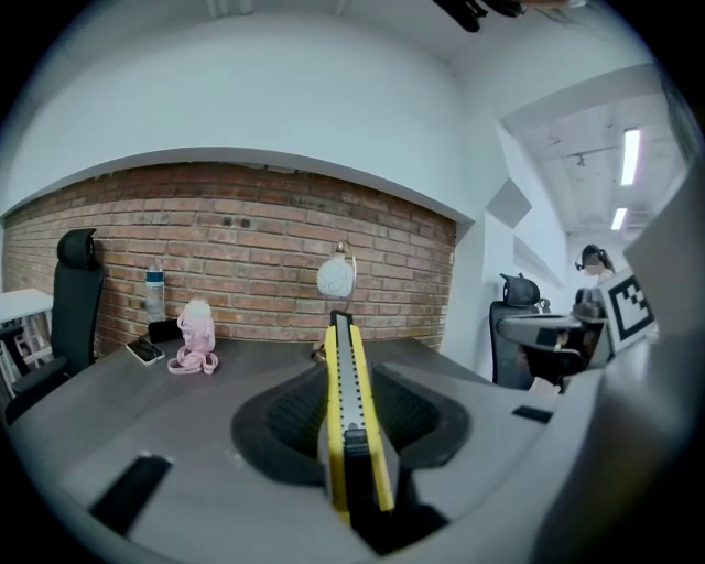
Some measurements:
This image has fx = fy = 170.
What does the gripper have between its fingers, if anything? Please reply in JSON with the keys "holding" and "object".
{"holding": true, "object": "long yellow and black tool with a grey strip along its middle, like a utility knife"}
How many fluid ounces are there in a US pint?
16 US fluid ounces
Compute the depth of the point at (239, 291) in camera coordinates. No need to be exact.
54 cm.
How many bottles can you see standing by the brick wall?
There is one bottle by the brick wall.
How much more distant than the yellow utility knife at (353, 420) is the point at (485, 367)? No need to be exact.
70 cm.
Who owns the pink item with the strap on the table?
Can't tell from the photo.
